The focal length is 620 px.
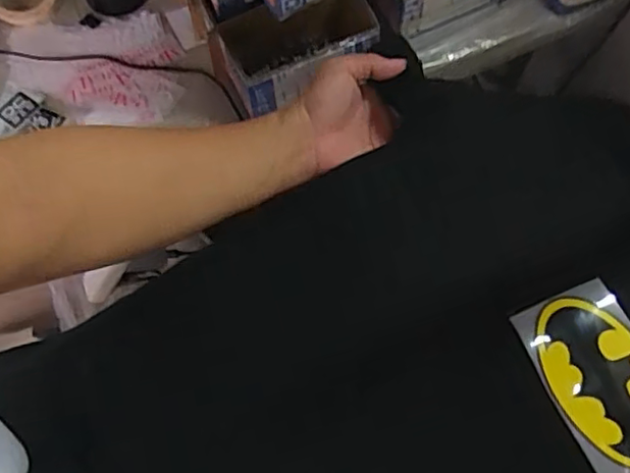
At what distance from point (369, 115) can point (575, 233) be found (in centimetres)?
20.0

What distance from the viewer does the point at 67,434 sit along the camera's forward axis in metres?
0.421

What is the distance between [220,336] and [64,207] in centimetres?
15.3

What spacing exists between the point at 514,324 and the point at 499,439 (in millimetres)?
85

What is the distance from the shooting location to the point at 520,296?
47.0 centimetres

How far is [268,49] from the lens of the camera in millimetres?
686

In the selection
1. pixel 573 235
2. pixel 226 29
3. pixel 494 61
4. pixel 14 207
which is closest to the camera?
pixel 14 207

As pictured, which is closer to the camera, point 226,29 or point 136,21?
point 226,29

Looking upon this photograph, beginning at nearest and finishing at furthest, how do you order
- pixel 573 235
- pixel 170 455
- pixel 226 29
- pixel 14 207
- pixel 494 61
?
pixel 14 207
pixel 170 455
pixel 573 235
pixel 226 29
pixel 494 61

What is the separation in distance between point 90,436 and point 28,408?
49mm

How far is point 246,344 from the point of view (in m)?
0.464

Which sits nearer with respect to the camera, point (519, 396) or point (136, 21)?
point (519, 396)

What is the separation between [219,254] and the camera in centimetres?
48.7

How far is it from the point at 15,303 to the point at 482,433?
95.4cm

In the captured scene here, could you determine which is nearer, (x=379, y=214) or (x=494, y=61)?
(x=379, y=214)

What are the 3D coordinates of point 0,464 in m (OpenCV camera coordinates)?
(-0.168, 0.122, 0.332)

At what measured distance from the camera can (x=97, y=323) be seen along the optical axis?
0.491 meters

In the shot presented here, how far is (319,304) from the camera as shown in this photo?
47.5 centimetres

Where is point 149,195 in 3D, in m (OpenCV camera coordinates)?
(-0.109, -0.027, 0.410)

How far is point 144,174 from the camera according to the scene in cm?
40.6

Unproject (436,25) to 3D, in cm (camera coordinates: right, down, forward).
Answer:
(14.6, -25.2, 73.5)

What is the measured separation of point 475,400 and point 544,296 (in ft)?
0.317

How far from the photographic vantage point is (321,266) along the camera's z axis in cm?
48.1
